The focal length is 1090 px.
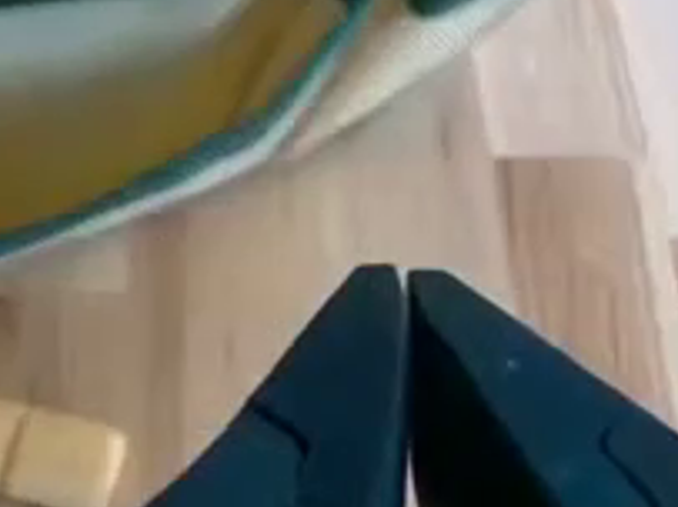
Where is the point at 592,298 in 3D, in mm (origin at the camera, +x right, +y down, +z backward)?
(59, 10, -257)

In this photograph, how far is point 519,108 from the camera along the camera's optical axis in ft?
0.88

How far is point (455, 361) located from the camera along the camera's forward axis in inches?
3.28

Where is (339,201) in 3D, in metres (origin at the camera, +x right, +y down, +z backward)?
(0.000, -0.012, -0.247)

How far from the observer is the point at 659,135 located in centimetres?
27.7

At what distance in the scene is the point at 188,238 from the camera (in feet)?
0.77

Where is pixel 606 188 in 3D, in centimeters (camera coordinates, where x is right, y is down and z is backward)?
(6.6, -1.7, -26.7)

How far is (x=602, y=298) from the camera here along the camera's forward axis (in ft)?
0.84

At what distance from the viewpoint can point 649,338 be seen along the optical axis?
0.26 metres

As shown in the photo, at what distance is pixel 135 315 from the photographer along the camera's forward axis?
227 mm

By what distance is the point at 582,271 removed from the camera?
0.26 m

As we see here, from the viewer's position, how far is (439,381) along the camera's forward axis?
0.09 meters

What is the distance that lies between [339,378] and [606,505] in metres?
0.02

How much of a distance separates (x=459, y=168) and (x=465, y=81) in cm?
2.4
